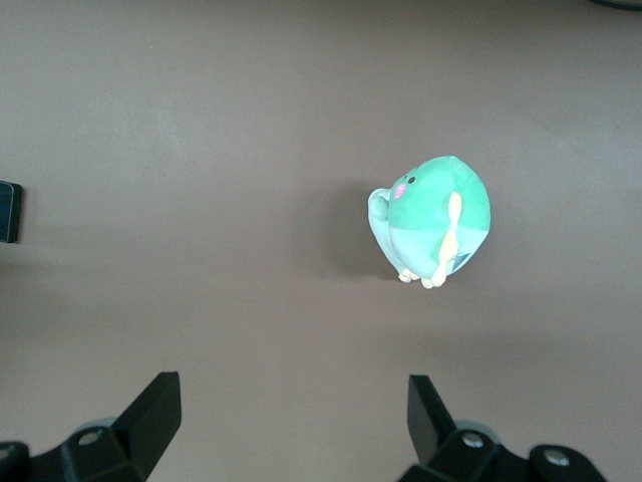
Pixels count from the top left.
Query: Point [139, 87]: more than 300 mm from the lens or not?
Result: Yes.
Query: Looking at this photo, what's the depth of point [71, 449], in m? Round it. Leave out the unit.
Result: 0.10
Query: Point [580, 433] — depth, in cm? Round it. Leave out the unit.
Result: 59
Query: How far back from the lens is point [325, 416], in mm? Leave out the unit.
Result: 587
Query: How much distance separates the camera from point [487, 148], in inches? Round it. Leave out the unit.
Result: 21
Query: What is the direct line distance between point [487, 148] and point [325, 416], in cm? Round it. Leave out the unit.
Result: 46
